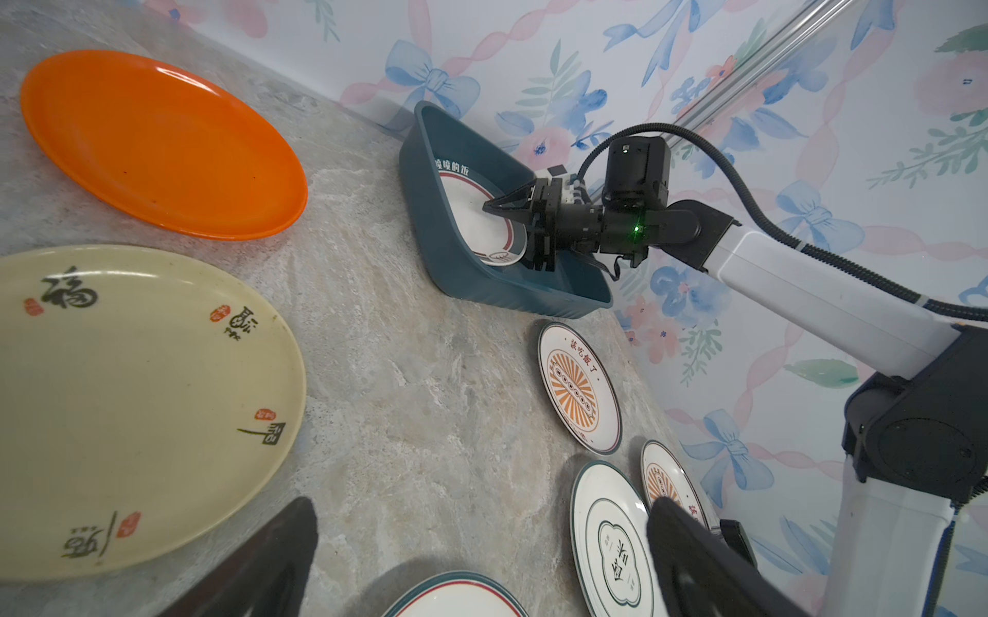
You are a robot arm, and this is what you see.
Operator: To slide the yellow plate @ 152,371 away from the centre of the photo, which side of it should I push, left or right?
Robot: right
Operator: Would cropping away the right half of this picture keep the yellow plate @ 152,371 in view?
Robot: yes
